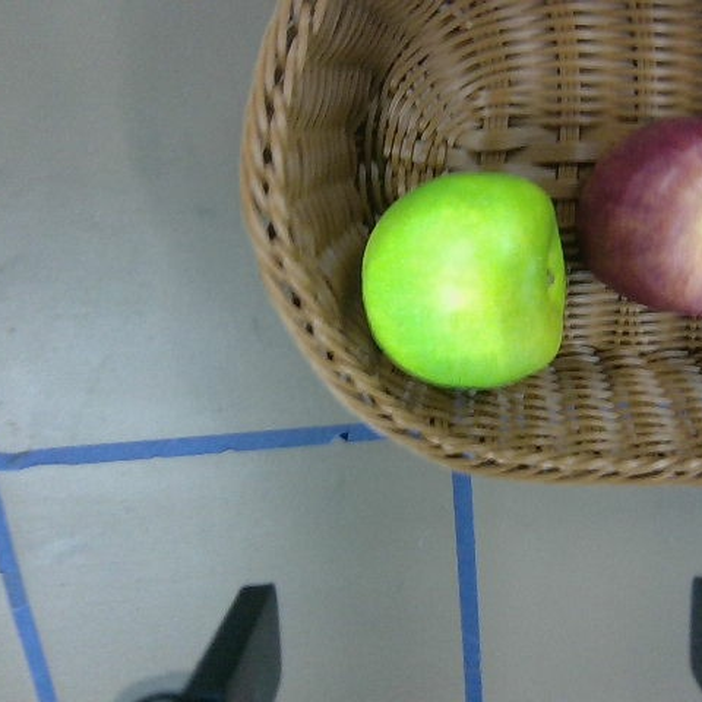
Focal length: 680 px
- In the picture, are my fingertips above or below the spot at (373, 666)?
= above
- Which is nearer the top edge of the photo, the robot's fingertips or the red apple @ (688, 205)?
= the red apple @ (688, 205)
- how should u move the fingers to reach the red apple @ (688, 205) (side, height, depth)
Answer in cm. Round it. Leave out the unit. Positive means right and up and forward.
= +8, +10, +9
